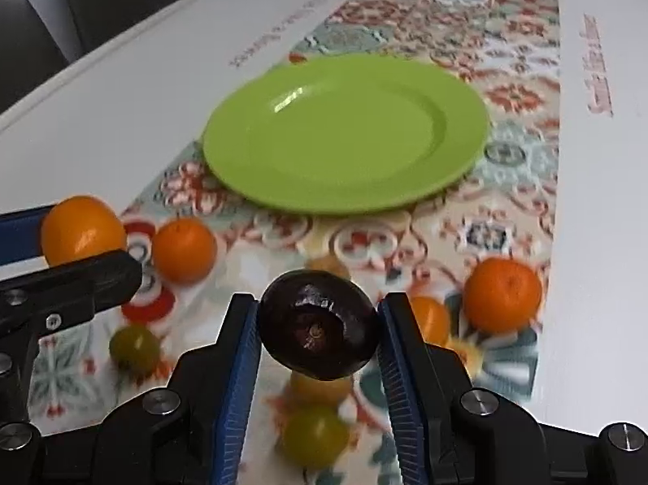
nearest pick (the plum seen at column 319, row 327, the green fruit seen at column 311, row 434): The plum.
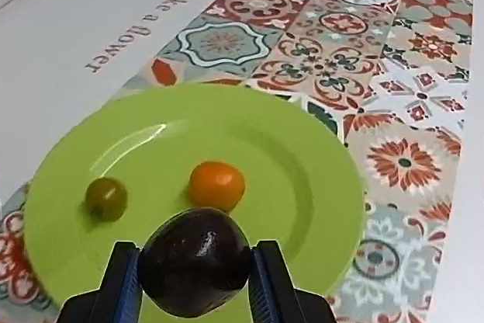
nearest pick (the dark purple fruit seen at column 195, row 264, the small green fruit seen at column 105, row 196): The dark purple fruit.
